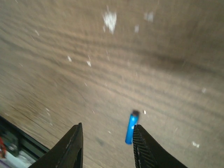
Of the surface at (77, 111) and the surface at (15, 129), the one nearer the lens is the surface at (77, 111).
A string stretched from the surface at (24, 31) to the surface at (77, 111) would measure 6.0 in.
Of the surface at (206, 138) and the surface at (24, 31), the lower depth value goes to the surface at (206, 138).
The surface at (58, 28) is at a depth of 7.3 in.
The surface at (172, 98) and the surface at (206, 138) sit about 2.2 in from each other.
